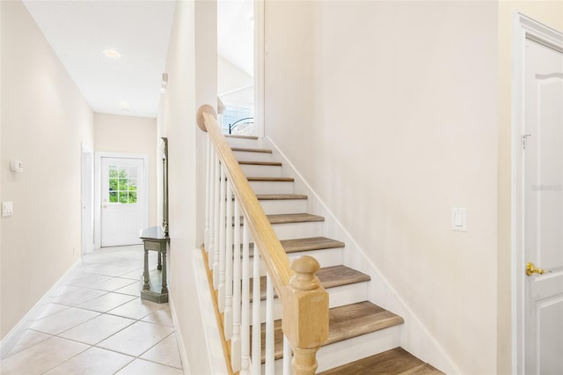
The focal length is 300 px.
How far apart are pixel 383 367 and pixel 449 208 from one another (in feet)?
2.91

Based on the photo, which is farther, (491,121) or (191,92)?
(191,92)

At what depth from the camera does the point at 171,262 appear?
10.3 ft

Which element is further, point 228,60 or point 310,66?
point 228,60

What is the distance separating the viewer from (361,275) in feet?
6.52

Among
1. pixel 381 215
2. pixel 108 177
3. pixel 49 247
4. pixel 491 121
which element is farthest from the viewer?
pixel 108 177

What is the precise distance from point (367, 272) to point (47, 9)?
11.9 ft

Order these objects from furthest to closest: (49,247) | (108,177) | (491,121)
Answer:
(108,177)
(49,247)
(491,121)

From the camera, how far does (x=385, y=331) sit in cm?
172

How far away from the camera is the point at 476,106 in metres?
1.44

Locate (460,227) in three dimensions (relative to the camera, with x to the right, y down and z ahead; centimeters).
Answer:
(88, 20, 150)

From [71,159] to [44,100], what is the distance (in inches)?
56.4

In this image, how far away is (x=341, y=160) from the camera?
2.35 meters

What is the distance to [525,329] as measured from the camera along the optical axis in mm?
1491

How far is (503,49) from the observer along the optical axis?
1373 millimetres

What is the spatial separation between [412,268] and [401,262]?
76 mm

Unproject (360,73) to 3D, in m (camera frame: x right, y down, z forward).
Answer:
(0.56, -0.80, 2.15)

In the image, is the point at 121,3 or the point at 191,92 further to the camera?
the point at 121,3

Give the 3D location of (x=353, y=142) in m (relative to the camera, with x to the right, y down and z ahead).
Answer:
(0.52, -0.33, 2.23)

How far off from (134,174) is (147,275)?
3.91 metres

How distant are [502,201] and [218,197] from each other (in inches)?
53.0

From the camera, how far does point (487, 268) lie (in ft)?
4.57

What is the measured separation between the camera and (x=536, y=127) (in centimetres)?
153
